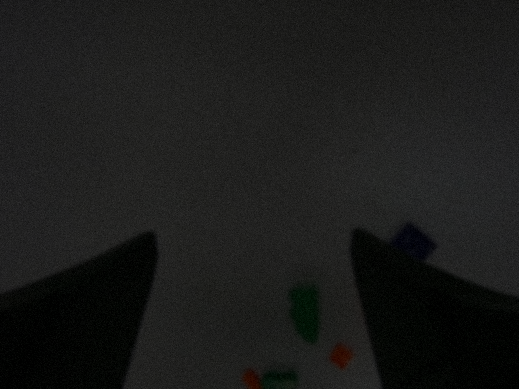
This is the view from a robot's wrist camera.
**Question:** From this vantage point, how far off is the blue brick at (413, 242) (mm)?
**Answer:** 298 millimeters

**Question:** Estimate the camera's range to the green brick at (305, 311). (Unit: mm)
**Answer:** 297 millimeters

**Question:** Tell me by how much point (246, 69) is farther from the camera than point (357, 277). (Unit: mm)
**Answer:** 223 millimeters

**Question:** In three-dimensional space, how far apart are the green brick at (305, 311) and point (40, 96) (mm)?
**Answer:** 412 millimeters

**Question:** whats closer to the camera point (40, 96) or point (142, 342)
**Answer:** point (142, 342)

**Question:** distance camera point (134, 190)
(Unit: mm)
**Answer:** 381 millimeters

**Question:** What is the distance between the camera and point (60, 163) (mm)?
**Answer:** 409 millimeters

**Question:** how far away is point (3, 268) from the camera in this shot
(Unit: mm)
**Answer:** 418 millimeters

